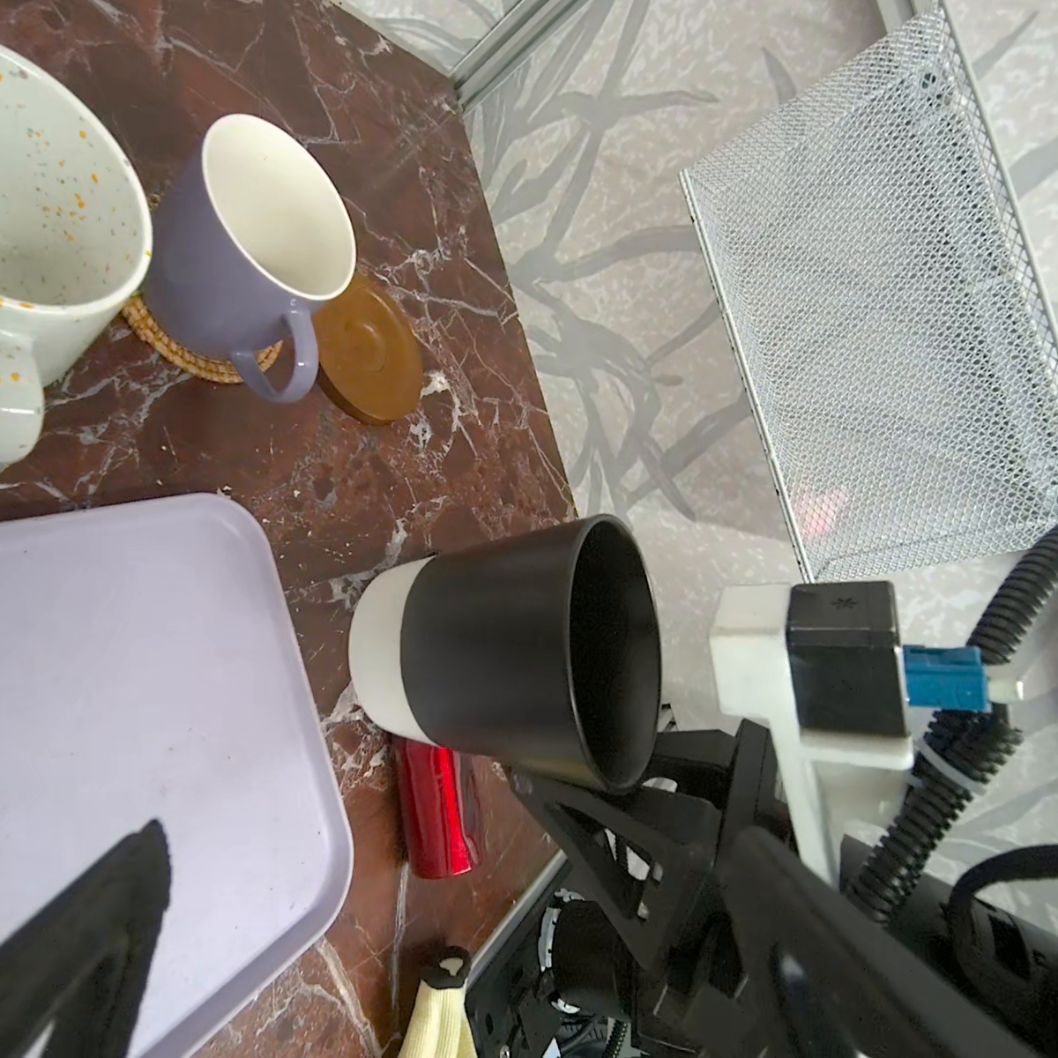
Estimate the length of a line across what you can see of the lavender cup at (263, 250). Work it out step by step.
Actual size ≈ 11.6 cm
Opposite edges: (198, 355), (318, 164)
Apparent size = √((318 − 198)² + (355 − 164)²) = 226 px
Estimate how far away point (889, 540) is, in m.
0.521
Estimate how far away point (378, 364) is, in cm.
44.6
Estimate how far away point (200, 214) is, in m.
0.268
